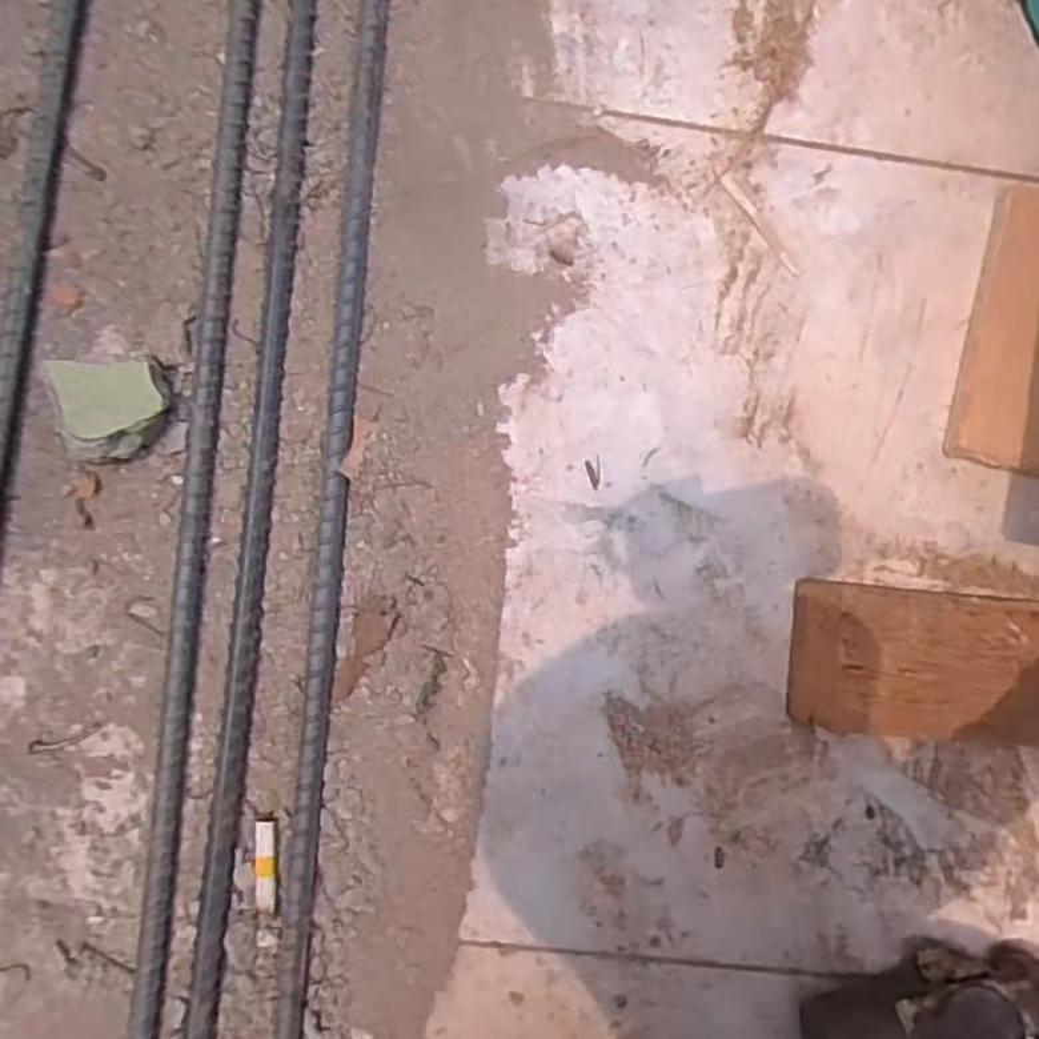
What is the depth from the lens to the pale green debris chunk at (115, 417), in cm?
36.2
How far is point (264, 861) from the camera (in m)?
0.368
